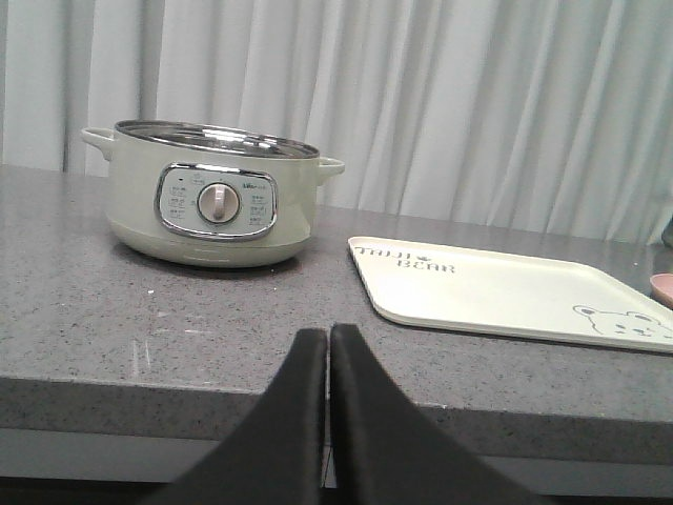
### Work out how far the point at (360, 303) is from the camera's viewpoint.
Somewhere near 54.2 cm.

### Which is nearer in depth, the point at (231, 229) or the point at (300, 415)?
The point at (300, 415) is the nearer one.

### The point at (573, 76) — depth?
The camera is 98.6 cm from the point at (573, 76).

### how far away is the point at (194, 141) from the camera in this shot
I'd estimate 70.7 cm.

